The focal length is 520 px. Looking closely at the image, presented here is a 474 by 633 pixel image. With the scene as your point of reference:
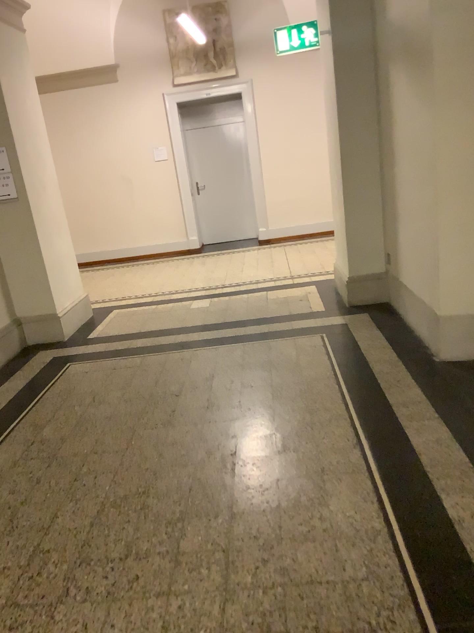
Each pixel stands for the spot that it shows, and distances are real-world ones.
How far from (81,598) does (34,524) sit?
0.57 metres

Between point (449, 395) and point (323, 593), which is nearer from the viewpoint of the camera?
point (323, 593)

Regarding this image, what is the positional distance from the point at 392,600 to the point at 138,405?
2.03m

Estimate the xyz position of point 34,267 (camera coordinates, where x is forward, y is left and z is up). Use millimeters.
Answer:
(4656, 1794, 378)

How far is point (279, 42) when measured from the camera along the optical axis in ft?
14.3

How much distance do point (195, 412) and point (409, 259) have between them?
6.25ft

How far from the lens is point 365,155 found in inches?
172

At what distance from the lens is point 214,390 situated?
3383 millimetres

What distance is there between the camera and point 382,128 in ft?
13.7

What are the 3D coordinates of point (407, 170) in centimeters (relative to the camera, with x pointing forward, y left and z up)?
(354, -116, 94)

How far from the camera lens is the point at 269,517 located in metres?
2.13

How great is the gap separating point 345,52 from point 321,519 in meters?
3.57

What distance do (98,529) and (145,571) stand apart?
0.36 m

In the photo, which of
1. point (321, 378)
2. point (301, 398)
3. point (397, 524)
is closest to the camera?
point (397, 524)

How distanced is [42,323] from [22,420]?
1663 mm

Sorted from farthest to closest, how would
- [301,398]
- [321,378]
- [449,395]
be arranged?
[321,378], [301,398], [449,395]

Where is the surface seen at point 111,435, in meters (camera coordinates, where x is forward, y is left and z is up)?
(2.98, 0.71, -0.72)

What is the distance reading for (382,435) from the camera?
2570mm

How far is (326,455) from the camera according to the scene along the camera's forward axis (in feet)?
8.17

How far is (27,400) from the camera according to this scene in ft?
11.9

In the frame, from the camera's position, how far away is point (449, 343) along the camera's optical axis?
322cm

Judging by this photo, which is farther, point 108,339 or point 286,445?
point 108,339

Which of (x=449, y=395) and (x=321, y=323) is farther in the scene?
(x=321, y=323)
